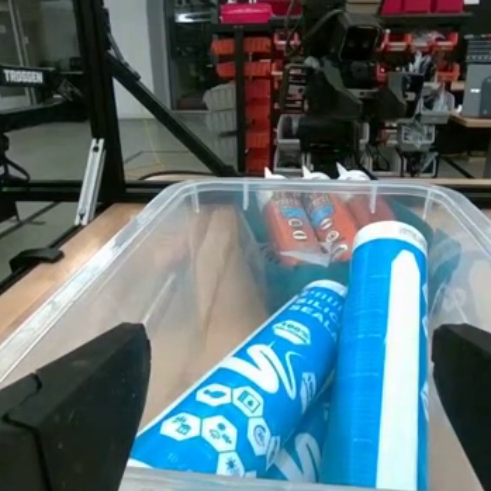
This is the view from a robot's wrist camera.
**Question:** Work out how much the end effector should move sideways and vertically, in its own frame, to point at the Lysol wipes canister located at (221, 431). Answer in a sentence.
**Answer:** In the gripper's own frame, pointing the fingers straight at the Lysol wipes canister located at (221, 431) calls for a shift of 19 millimetres to the left and 60 millimetres down.

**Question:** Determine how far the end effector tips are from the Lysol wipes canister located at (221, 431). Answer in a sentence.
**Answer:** The distance separating the Lysol wipes canister located at (221, 431) from the fingertips is 72 millimetres.

